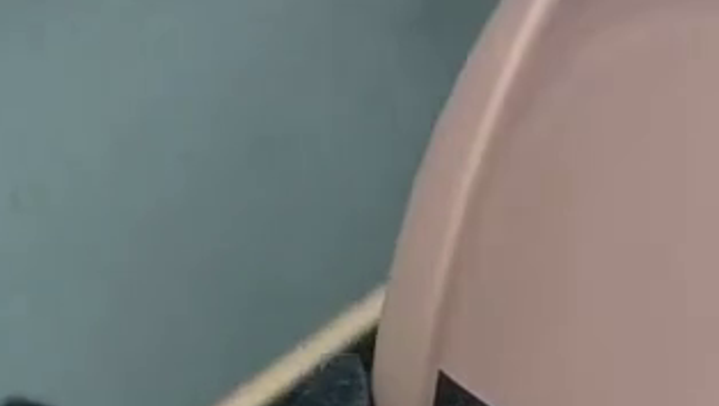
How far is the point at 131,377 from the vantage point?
1.148m

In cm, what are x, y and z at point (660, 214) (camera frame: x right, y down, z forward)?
(6.1, 0.3, 15.4)

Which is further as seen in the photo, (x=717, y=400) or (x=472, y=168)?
(x=717, y=400)

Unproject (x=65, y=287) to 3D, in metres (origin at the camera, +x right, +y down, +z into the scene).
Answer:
(-0.488, 0.141, 1.200)

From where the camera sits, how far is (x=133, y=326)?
1.178 meters

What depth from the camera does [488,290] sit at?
0.401ft

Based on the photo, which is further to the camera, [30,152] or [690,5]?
[30,152]

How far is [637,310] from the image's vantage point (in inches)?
6.02

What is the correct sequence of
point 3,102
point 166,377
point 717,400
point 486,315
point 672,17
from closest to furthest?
point 486,315
point 672,17
point 717,400
point 166,377
point 3,102

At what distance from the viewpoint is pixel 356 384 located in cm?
8.9

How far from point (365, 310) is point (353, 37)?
1.070 meters

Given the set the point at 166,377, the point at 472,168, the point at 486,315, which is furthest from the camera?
the point at 166,377

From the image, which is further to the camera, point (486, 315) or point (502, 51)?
point (486, 315)

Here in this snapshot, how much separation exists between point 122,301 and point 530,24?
1.190 metres

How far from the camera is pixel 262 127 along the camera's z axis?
51.77 inches

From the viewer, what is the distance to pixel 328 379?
3.57 inches

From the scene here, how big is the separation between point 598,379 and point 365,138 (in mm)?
1174

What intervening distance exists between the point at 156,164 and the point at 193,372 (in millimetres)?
372

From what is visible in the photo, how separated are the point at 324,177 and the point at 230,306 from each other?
0.272m

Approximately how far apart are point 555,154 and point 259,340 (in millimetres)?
1087

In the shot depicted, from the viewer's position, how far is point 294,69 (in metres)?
1.356

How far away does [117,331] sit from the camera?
1174 mm

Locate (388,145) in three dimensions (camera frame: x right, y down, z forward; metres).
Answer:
(0.048, -0.097, 1.307)
